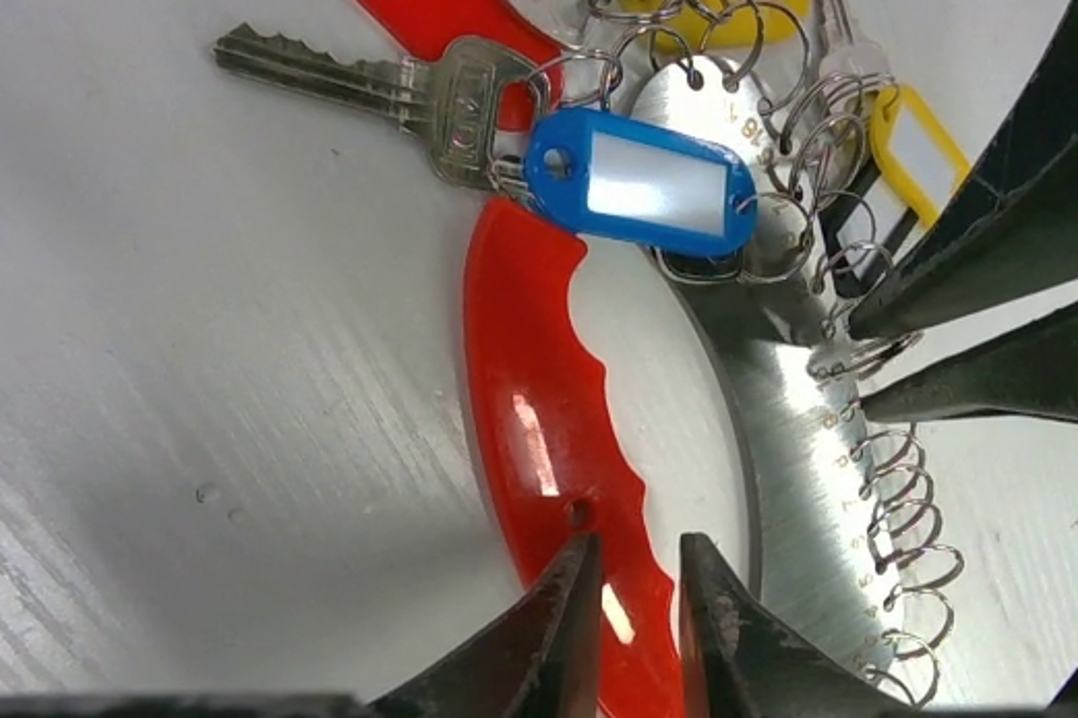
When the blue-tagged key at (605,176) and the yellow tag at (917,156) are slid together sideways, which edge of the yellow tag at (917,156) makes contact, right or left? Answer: left
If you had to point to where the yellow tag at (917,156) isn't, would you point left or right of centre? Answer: left
